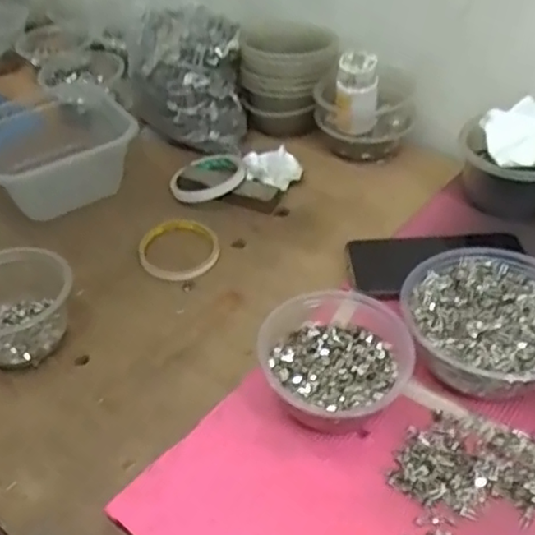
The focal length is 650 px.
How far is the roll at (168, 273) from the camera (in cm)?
67.9
